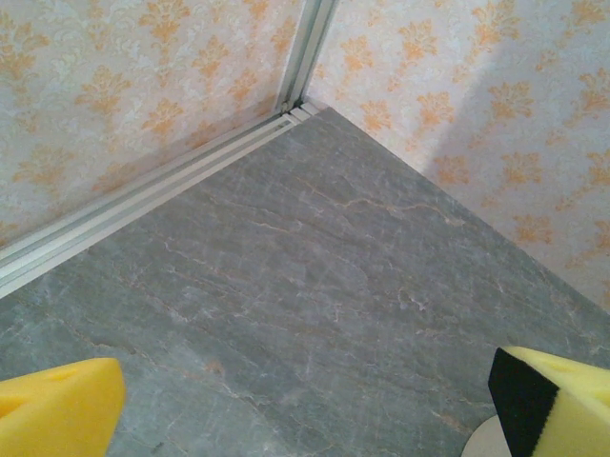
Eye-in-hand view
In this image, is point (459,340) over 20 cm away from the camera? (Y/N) Y
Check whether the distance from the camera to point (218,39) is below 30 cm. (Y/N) N
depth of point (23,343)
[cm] 30.2
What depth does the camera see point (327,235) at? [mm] 464
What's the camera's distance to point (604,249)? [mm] 493
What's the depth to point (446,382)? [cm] 39.3
